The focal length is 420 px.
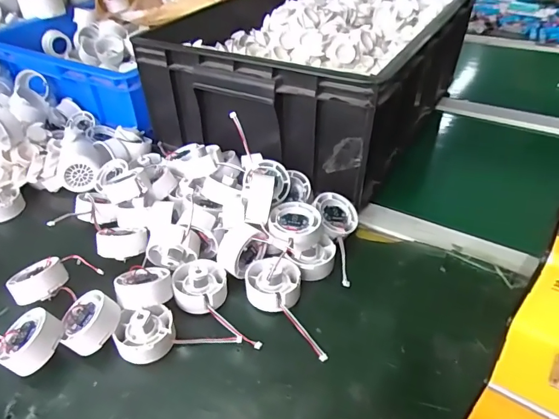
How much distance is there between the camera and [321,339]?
0.39m

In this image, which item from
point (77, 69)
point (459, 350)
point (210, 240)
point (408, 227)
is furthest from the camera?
point (77, 69)

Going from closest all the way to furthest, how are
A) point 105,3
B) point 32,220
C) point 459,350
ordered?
point 459,350 → point 32,220 → point 105,3

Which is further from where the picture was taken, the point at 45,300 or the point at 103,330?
the point at 45,300

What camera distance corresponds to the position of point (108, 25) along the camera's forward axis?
81.4 centimetres

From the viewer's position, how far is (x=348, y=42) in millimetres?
593

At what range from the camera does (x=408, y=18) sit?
684 millimetres

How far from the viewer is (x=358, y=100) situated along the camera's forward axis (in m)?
0.44

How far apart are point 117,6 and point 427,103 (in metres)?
0.64

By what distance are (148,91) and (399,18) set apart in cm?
39.9

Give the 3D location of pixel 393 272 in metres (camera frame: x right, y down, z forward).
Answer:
(0.118, 0.066, 0.454)

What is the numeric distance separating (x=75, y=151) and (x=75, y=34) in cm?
42.7

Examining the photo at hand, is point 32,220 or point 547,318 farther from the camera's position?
point 32,220

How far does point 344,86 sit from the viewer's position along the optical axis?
1.455 ft

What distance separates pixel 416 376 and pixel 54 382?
0.31 metres

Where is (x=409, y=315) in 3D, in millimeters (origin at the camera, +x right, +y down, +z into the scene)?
(122, 101, 414)

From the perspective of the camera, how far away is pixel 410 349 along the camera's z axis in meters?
0.38

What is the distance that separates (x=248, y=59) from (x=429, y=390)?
37.2 cm

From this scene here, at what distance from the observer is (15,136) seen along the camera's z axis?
21.52 inches

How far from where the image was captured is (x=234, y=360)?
378 mm

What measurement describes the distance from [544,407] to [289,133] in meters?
0.36

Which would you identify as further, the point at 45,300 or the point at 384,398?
the point at 45,300

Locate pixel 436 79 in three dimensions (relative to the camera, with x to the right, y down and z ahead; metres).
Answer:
(0.247, -0.208, 0.706)
